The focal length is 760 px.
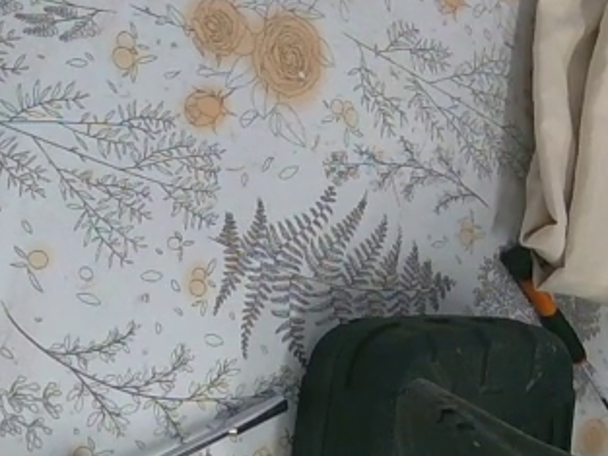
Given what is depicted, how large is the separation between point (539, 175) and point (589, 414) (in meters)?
0.174

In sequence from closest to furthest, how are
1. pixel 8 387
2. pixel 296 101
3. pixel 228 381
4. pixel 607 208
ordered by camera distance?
pixel 8 387 → pixel 228 381 → pixel 296 101 → pixel 607 208

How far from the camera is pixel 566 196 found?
458 mm

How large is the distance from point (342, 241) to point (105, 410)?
153mm

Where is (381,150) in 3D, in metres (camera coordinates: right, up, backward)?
(0.040, 0.040, -0.420)

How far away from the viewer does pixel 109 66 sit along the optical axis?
0.329m

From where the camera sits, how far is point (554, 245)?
1.472 ft

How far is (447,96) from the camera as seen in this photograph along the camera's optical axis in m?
0.448

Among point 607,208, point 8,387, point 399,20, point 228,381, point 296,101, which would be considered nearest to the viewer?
point 8,387

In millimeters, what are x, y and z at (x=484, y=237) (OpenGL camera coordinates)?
(104, -7, -466)

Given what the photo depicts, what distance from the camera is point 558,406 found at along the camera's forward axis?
1.306 ft

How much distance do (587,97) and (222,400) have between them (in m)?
0.274

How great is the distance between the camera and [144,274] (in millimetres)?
336

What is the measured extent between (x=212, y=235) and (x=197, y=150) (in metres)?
0.041

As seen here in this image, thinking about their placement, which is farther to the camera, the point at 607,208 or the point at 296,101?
the point at 607,208

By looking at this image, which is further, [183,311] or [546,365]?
[546,365]

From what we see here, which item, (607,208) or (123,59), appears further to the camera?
(607,208)

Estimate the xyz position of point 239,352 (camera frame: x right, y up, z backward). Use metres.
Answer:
(-0.031, -0.061, -0.365)

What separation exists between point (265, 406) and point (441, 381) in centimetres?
8.5

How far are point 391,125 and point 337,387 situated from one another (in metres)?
0.149

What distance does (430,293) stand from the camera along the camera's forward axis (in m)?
0.439

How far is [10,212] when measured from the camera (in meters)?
0.301

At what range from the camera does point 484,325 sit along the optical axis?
0.379 metres
